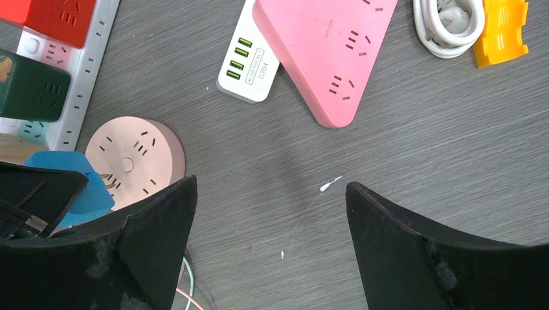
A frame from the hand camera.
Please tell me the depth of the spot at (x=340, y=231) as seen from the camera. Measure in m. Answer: 0.283m
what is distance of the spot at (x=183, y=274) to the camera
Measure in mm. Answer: 307mm
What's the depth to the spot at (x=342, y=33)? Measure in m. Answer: 0.240m
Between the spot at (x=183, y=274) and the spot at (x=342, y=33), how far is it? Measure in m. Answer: 0.292m
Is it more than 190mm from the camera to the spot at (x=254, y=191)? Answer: yes
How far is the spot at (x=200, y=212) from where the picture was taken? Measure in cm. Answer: 30.5cm
